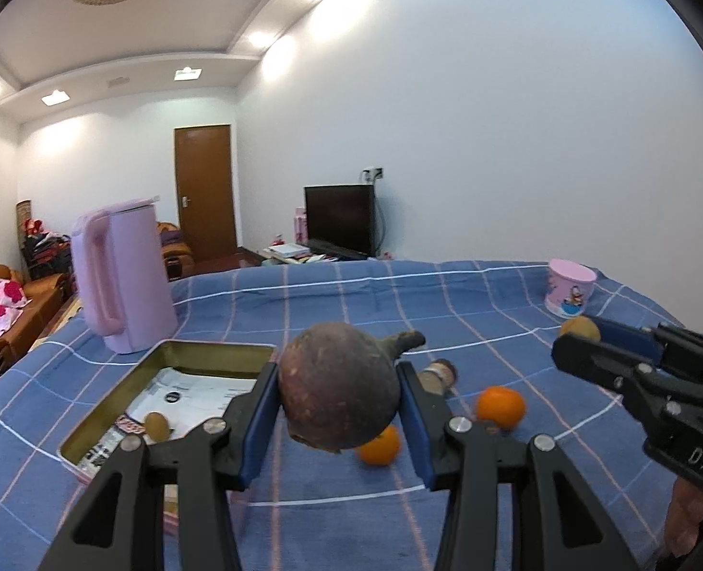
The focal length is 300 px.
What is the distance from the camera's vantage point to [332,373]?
3.50 inches

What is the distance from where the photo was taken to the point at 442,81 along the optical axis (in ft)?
3.933

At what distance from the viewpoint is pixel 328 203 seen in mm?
2003

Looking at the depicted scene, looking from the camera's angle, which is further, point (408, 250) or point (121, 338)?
point (408, 250)

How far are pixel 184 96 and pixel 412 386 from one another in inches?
189.91

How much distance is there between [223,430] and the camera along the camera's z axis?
0.230 ft

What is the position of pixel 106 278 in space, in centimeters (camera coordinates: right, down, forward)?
(-32.5, -1.3, 29.0)

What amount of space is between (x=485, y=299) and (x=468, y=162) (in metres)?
1.029

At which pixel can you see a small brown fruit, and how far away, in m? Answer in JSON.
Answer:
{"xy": [437, 375], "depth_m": 0.263}

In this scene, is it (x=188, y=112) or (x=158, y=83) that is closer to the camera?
(x=158, y=83)

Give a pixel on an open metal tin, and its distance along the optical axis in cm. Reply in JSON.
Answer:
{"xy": [106, 418], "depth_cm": 17.5}

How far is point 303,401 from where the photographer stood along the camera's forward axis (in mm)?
88

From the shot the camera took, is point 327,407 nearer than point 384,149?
Yes

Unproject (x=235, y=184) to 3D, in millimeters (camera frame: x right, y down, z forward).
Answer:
(-1751, -1564, 4059)

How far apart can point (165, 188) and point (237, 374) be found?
419.9 cm

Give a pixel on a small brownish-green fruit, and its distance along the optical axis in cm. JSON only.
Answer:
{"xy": [157, 426], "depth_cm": 19.1}

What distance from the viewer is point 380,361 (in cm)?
9.7

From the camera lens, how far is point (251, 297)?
462mm

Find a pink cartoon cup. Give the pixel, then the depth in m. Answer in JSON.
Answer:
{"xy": [569, 288], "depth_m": 0.409}

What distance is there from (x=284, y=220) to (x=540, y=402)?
9.755 feet

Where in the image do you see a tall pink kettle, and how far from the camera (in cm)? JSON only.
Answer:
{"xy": [120, 279], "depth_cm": 30.6}

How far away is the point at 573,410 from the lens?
0.220 metres

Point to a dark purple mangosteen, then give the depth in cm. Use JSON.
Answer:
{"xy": [341, 387], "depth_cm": 8.7}
